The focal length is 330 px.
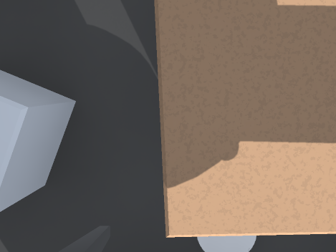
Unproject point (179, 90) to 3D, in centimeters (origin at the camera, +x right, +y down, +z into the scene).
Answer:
(0.2, -0.6, 5.9)

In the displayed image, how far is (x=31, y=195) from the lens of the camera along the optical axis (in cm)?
15.3

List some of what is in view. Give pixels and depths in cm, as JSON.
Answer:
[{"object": "box", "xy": [335, 88], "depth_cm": 5.5}]

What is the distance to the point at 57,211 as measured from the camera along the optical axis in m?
0.15

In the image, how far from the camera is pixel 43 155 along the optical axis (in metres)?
0.14

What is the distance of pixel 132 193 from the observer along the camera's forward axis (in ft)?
0.48

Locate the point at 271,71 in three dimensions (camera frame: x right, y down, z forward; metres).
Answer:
(0.018, -0.010, 0.056)

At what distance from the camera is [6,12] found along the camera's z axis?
144 mm

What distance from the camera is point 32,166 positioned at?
0.13 meters

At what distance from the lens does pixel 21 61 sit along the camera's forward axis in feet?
0.48

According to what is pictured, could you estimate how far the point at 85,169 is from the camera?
14.8 cm
